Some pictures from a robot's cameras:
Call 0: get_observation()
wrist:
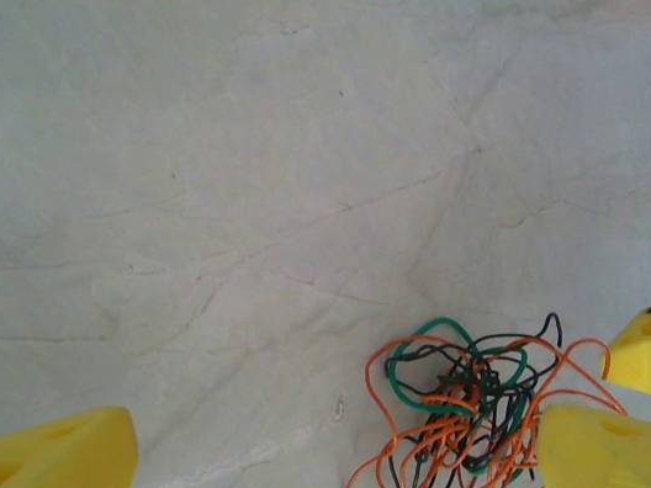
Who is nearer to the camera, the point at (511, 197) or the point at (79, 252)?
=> point at (79, 252)
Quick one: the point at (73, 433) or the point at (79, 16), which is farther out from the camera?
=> point at (79, 16)
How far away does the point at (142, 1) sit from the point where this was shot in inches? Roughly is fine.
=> 7
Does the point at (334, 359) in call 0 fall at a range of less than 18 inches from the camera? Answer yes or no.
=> yes
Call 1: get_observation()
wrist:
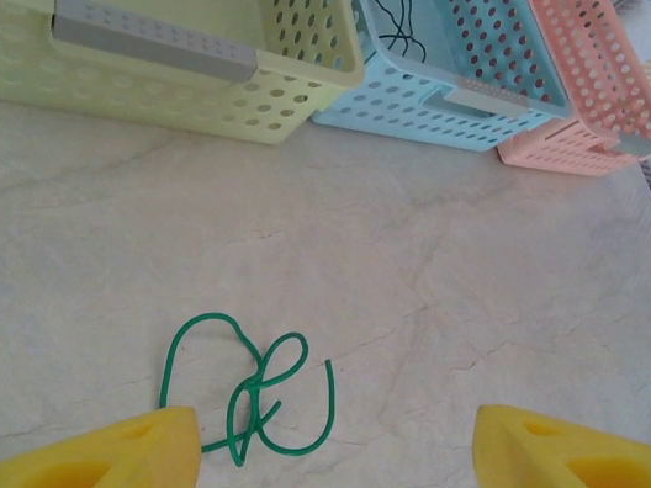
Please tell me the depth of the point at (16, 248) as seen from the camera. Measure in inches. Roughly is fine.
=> 8
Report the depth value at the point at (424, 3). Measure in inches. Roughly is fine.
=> 19
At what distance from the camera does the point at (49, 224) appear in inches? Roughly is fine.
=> 9
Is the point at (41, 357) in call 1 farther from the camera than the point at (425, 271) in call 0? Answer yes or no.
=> no
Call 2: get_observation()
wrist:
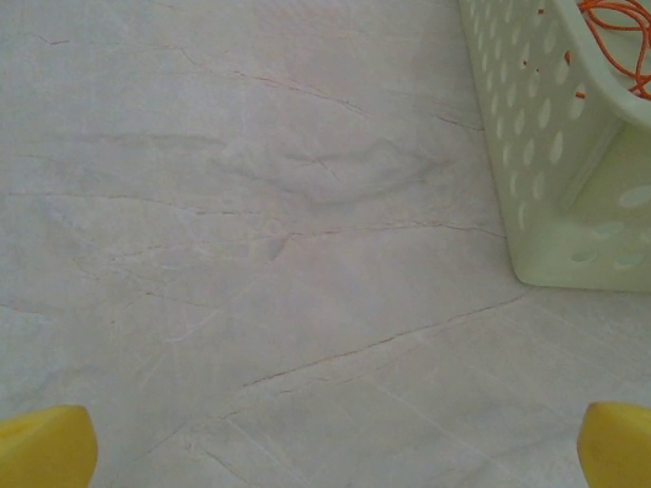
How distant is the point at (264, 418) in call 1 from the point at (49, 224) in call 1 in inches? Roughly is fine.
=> 5
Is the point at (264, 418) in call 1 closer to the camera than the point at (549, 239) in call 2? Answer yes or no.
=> no
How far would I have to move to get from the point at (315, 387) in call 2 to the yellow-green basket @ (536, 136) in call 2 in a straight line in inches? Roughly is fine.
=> 4
